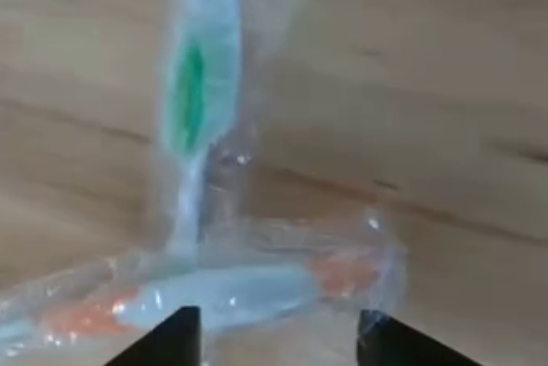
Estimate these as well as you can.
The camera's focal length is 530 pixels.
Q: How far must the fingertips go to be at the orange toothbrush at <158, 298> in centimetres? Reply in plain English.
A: 4.3 cm in a straight line.
